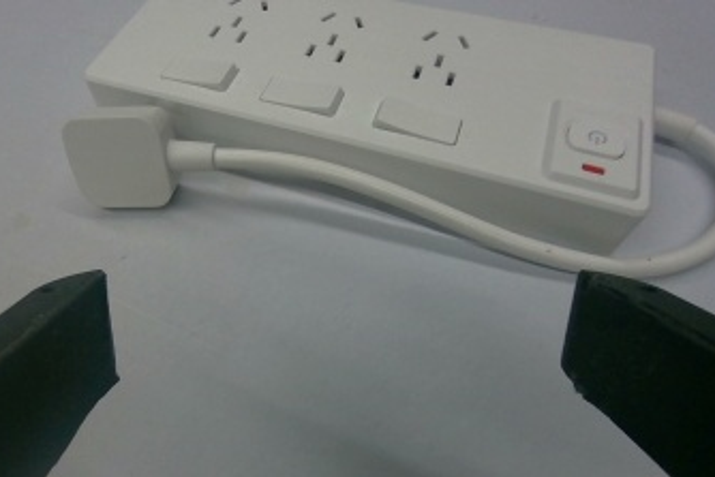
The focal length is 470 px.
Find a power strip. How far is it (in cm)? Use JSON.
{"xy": [491, 112], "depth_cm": 16.5}
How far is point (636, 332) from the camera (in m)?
0.073
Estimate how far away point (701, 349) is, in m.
0.064
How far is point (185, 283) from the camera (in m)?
0.166
